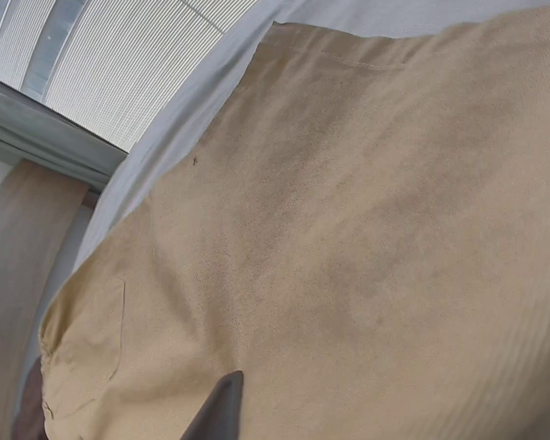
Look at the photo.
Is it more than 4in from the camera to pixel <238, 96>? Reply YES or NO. YES
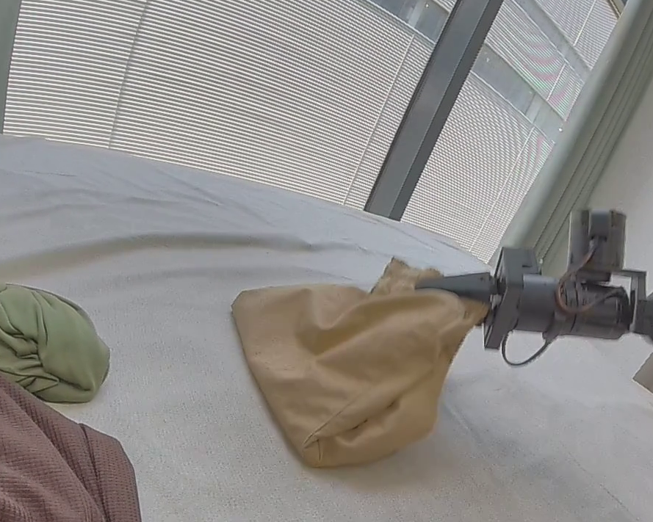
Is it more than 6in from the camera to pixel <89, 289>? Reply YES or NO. YES
